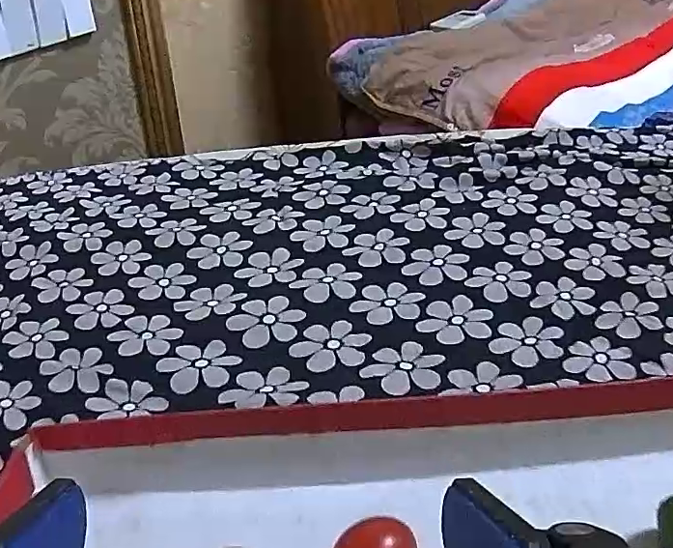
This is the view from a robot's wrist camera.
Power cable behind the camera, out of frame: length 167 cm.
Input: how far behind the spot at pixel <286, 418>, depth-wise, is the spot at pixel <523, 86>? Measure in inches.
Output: 28.9 inches
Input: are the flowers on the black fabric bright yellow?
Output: No, they're grey.
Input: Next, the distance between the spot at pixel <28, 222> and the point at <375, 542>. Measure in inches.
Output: 14.9 inches
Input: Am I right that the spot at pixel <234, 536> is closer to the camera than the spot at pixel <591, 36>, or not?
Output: yes
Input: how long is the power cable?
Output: 167 cm
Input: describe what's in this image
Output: A gripper is over a white box with a red rim holding a shiny red round object, with black floral fabric behind it and a striped textile near the back wall.
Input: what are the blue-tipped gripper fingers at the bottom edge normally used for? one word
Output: grasping
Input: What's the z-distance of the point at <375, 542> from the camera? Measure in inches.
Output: 8.3 inches
